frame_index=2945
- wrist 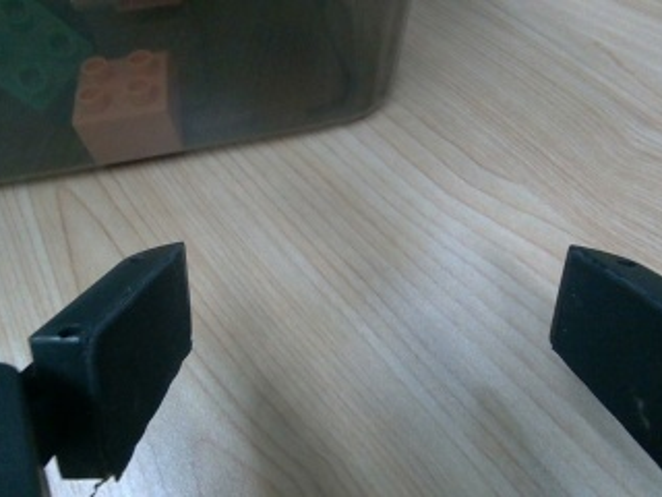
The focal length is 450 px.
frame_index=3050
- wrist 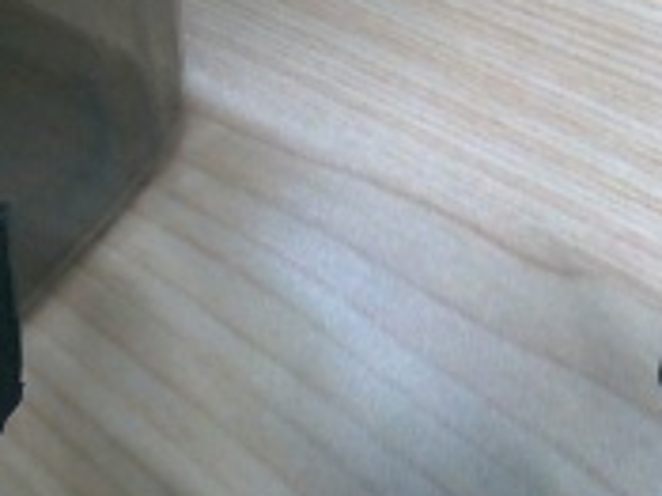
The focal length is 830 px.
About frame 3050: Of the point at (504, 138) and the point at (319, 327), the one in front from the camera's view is the point at (319, 327).
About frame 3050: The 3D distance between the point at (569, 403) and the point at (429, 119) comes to 6 cm.
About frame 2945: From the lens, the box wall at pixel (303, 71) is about 15 cm away.
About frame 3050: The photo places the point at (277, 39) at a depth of 17 cm.
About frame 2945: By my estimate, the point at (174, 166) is 16 cm from the camera.
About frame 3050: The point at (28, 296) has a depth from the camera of 14 cm.
